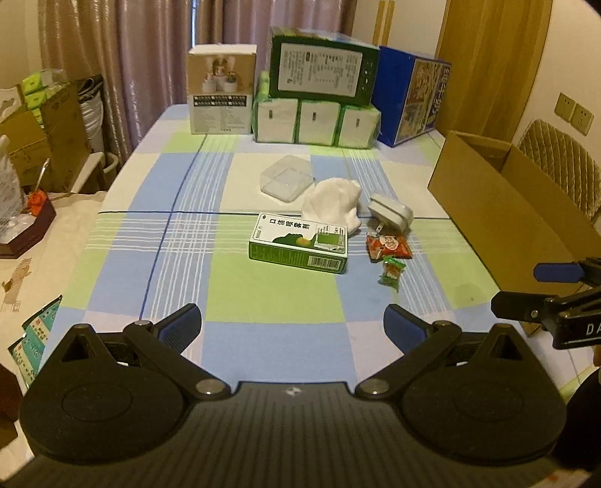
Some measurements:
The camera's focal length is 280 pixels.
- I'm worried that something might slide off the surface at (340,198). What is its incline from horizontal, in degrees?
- 48°.
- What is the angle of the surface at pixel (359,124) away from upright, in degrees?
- 0°.
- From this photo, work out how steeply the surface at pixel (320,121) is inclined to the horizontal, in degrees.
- 88°.
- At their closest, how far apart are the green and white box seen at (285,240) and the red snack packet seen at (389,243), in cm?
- 3.7 cm.
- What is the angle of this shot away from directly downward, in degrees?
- 43°.
